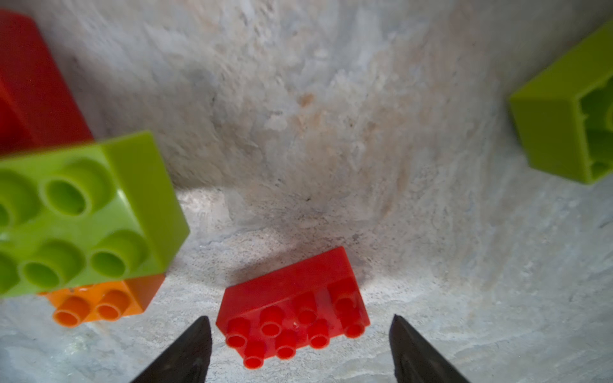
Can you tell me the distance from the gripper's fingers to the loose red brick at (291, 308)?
The loose red brick at (291, 308) sits 10 millimeters from the gripper's fingertips.
